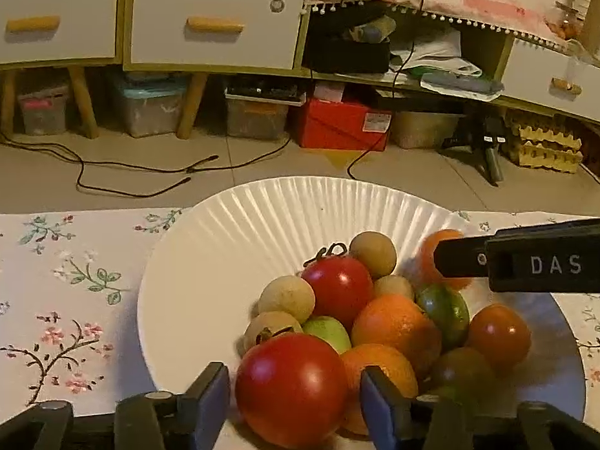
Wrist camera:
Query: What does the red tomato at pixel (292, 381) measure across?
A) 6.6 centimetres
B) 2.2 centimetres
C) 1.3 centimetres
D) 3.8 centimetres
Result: D
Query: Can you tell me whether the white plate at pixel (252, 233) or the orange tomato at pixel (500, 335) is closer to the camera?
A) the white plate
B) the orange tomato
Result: B
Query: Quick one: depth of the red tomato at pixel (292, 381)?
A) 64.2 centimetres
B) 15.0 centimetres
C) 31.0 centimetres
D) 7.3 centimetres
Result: B
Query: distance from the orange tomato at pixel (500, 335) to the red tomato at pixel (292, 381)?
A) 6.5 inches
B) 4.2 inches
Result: B
